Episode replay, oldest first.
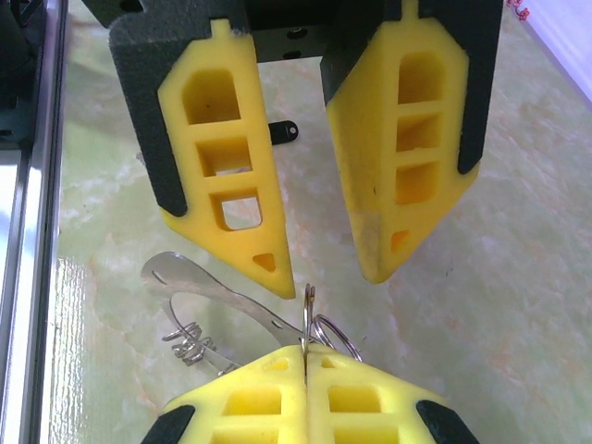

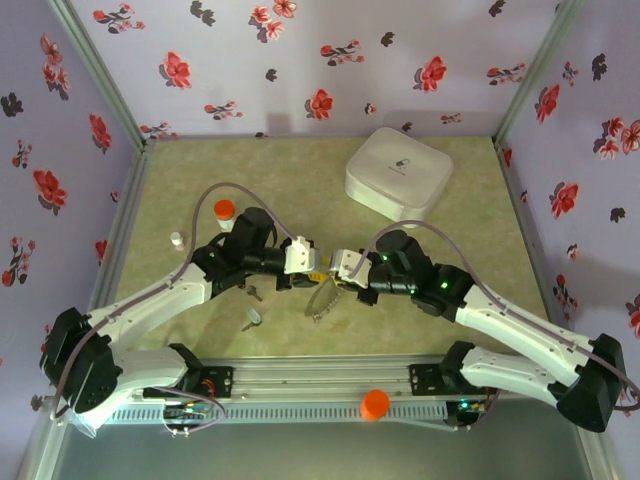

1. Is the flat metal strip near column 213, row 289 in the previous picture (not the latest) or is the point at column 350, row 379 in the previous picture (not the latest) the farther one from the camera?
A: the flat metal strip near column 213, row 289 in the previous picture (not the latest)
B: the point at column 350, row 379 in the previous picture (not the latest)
A
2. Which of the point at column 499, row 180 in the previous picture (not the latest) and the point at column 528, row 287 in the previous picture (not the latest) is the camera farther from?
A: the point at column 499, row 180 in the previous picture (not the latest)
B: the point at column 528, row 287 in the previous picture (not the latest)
A
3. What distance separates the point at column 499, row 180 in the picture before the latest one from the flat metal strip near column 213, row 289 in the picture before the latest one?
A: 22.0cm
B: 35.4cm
B
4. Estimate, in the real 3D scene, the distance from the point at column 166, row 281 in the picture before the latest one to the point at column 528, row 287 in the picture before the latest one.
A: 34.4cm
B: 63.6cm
A
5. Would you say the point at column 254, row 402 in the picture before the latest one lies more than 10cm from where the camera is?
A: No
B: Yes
A
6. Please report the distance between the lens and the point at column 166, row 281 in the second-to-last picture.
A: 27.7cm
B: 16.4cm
A
